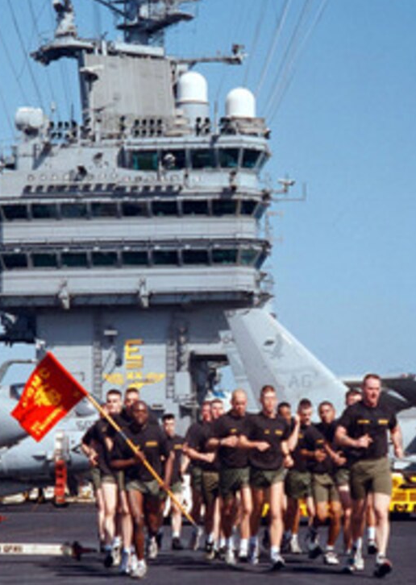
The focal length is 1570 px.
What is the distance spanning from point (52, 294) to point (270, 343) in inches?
951

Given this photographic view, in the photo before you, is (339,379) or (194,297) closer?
(339,379)

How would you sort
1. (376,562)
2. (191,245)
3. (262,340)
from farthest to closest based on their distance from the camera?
(191,245)
(262,340)
(376,562)

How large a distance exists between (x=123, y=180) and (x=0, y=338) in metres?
11.1

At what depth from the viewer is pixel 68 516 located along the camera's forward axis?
37883 mm

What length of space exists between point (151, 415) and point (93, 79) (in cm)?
5093

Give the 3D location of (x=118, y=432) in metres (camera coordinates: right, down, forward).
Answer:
(-1.07, 1.66, 18.61)

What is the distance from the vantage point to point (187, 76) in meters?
66.3

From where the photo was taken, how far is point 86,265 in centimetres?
6429

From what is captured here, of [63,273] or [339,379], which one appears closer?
[339,379]

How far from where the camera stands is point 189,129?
65.4 metres

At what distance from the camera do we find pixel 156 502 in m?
18.6

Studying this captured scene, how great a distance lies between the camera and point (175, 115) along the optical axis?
67045 mm

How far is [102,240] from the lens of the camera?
209 feet

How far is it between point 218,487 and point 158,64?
172 ft

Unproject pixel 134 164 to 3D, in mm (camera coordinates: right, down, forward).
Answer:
(-3025, -5240, 64270)

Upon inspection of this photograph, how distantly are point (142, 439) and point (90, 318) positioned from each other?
48185 mm

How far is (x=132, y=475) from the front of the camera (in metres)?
18.3

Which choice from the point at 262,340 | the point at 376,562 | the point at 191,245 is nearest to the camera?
the point at 376,562

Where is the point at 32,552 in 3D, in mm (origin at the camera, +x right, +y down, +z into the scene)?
(-1964, 2912, 17516)

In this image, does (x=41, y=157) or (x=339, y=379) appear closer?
(x=339, y=379)

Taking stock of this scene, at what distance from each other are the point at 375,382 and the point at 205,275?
153 ft

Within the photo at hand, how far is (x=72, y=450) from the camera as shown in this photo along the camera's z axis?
143ft
